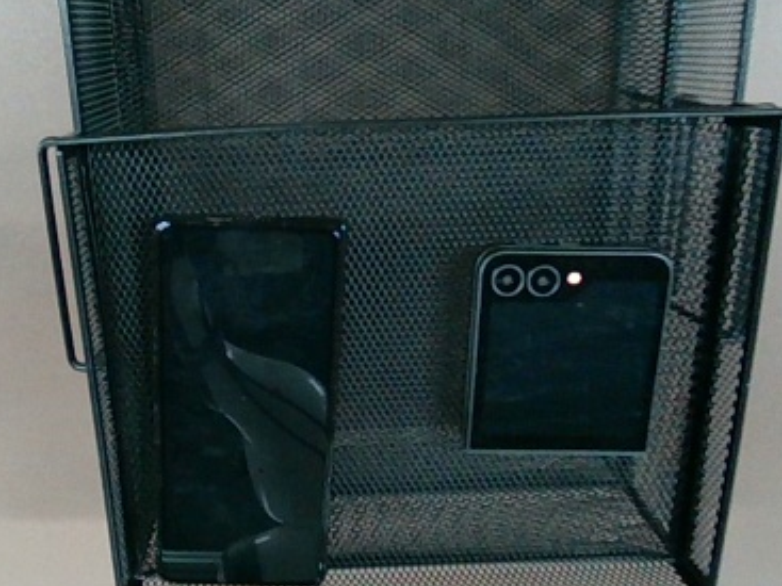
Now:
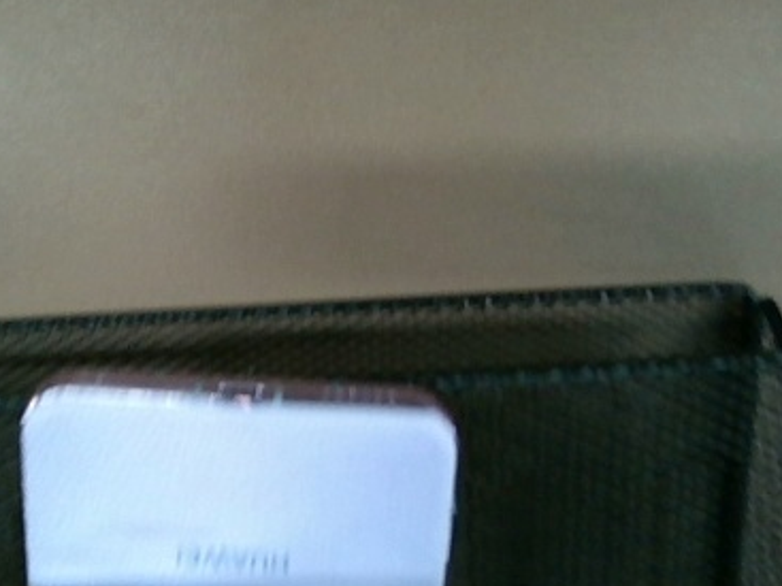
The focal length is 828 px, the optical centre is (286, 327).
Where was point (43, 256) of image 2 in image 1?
out of view
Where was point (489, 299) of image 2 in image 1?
out of view
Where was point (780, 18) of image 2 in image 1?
out of view
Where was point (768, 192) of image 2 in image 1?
out of view
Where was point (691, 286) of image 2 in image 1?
out of view
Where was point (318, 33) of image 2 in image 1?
out of view
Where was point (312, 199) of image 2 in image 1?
out of view
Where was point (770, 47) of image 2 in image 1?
out of view
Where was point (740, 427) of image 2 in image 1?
out of view
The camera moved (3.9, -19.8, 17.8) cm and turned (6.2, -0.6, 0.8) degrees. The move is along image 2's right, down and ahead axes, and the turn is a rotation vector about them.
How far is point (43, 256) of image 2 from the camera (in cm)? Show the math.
Same point in image 1: out of view, so can't triangulate
Depth by eye ~ 21.8 cm
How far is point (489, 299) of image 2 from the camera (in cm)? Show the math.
Same point in image 1: out of view, so can't triangulate
Depth by eye ~ 21.8 cm
